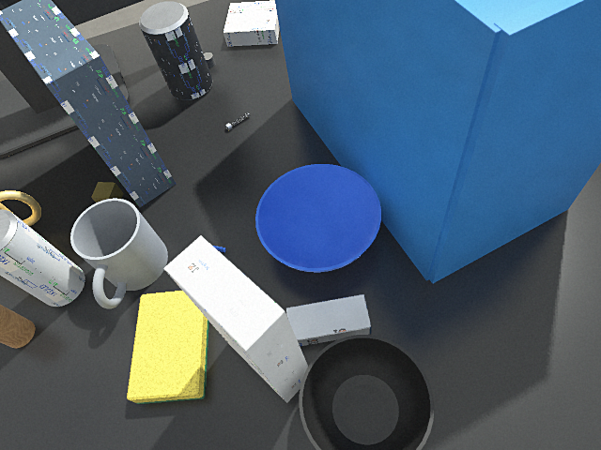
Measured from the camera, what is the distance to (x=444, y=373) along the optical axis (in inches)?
17.62

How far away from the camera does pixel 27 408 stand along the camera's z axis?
0.48m

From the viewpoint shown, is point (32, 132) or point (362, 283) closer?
point (362, 283)

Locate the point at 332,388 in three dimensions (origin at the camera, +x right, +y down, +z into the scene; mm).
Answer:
(31, 158, 445)

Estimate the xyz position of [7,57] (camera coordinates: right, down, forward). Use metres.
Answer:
(-0.394, -0.225, 0.620)

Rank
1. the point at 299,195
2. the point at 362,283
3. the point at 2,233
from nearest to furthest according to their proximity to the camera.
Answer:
the point at 2,233, the point at 362,283, the point at 299,195

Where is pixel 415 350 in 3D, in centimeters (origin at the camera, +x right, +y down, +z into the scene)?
(11.5, 12.6, 46.2)

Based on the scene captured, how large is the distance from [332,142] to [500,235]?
22.6cm

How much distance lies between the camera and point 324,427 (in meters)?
0.42

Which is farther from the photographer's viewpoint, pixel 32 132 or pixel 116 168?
pixel 32 132

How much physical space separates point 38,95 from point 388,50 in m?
0.56

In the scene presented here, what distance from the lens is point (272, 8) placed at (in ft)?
2.41

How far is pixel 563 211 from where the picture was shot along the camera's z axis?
0.52 metres

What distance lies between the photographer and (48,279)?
488 mm

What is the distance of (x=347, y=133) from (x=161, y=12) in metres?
0.31

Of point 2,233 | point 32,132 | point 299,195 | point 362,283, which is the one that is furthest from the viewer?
point 32,132

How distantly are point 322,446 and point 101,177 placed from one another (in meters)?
0.45

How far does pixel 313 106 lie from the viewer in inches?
23.00

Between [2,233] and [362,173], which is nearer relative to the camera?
[2,233]

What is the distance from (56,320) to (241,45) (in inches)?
19.14

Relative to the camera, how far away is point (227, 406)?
17.96 inches

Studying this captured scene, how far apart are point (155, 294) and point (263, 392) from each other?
157 millimetres

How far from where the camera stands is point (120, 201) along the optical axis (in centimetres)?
50.2
